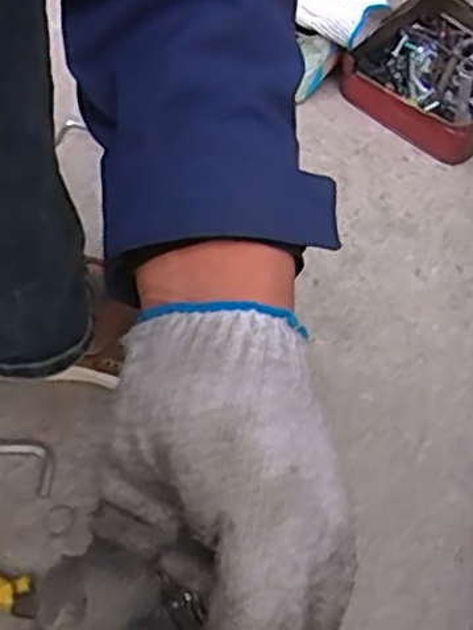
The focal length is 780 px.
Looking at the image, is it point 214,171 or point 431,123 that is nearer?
point 214,171

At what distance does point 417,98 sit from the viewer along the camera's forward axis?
734mm

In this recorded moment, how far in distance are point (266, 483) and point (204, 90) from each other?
150mm

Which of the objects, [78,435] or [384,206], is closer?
[78,435]

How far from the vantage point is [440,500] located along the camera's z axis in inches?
22.51

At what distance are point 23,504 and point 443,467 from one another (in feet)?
0.995

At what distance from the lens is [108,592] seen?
0.236 meters

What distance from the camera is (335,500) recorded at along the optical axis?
0.260 meters

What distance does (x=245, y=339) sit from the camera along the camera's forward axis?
0.264 m

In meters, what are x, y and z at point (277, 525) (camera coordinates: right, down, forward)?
(0.012, 0.060, 0.239)

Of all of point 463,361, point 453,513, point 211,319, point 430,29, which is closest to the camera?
point 211,319

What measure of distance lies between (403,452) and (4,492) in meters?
0.289

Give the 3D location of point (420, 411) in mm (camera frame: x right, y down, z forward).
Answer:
(140, 72, 600)

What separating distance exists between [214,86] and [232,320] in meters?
0.096

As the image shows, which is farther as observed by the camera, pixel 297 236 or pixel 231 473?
pixel 297 236

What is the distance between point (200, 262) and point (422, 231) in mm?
442

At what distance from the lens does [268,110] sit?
1.029 ft

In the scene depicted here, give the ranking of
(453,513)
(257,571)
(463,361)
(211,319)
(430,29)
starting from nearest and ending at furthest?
1. (257,571)
2. (211,319)
3. (453,513)
4. (463,361)
5. (430,29)

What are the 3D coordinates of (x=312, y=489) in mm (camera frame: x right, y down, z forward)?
(24, 52, 248)

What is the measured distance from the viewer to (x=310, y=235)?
289 mm

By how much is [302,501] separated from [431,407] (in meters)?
0.381

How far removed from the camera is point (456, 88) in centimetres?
74.9

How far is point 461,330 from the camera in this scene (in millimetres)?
639
